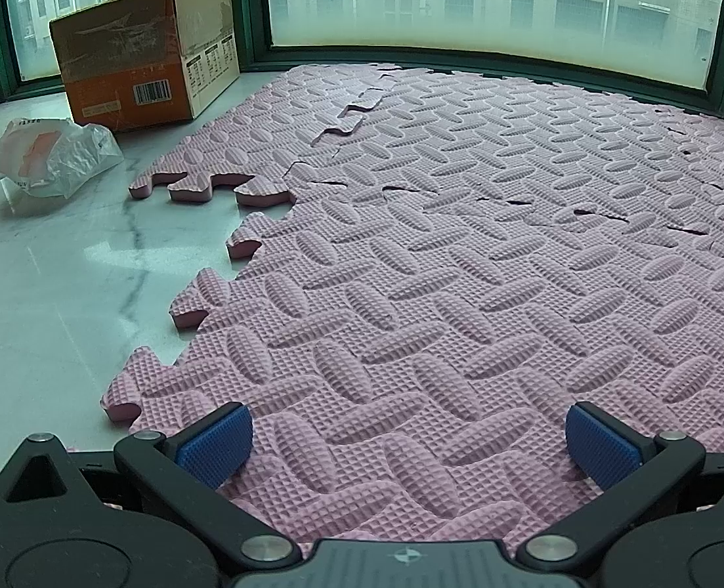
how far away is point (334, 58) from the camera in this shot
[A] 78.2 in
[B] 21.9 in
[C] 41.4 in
B
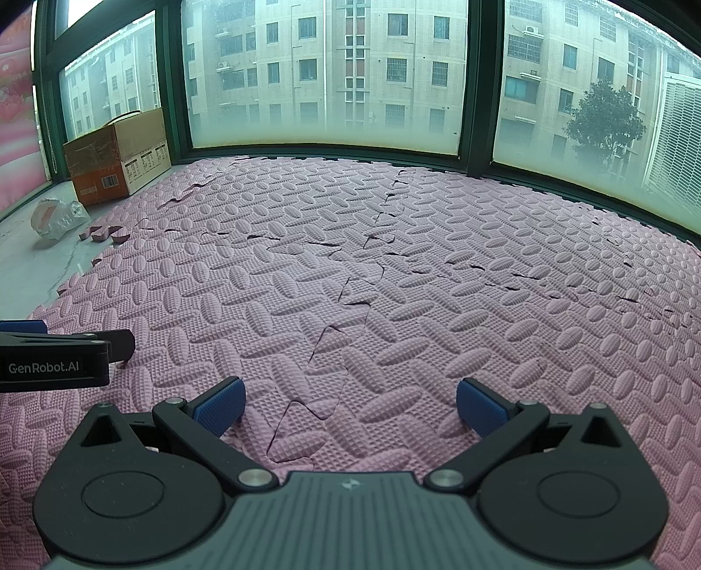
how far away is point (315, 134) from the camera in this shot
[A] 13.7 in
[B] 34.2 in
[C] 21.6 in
C
